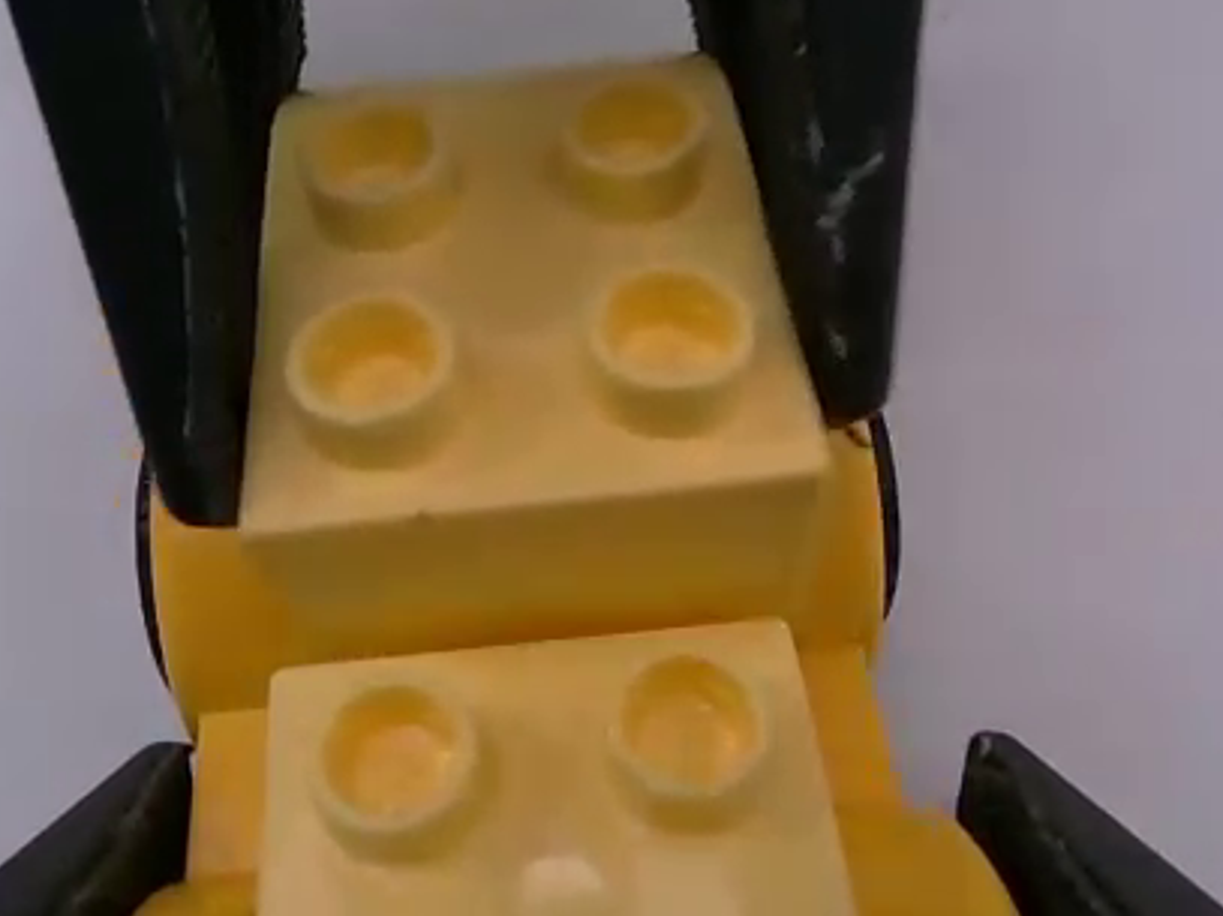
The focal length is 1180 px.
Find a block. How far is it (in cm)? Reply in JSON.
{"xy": [554, 860], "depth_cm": 6.5}
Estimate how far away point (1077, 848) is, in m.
0.075
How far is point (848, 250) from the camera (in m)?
0.068
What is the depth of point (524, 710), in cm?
7.0
